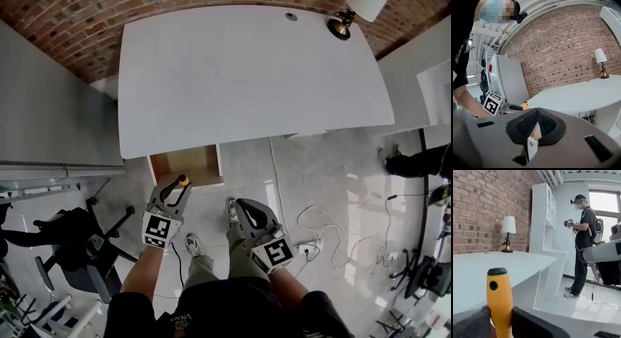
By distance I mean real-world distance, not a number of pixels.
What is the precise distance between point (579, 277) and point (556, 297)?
524mm

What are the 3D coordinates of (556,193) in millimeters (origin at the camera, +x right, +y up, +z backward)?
(673, 1779, -2772)

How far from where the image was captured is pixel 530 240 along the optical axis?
1773mm

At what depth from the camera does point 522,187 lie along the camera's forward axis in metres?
1.435

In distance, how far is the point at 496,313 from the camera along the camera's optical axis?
0.084 meters

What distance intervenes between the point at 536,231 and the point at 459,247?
1304 millimetres

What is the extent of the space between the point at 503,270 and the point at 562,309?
5.129ft

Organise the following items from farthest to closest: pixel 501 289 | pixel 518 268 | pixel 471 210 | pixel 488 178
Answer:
pixel 488 178
pixel 471 210
pixel 518 268
pixel 501 289

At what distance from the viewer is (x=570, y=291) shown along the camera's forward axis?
1.996 m

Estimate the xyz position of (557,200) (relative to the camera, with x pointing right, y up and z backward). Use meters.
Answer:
(0.660, 1.553, -2.789)

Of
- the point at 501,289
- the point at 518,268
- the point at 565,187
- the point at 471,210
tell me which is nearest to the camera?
the point at 501,289

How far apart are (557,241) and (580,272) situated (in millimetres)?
1358

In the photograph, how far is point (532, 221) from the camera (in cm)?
172.4

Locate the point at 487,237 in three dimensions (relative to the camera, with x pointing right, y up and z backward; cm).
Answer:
(-49.8, 17.9, -90.0)

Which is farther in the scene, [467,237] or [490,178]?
[490,178]

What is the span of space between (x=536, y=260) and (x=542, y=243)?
0.939 m

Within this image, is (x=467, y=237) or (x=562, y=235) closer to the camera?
(x=467, y=237)

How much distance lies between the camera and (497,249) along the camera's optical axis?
1074mm

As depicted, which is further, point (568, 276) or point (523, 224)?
point (568, 276)

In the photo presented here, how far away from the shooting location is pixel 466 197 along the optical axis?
60.2 centimetres

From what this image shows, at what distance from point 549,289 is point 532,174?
2304 millimetres

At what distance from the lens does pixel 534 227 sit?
1.712m

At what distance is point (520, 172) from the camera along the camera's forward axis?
4.442 ft
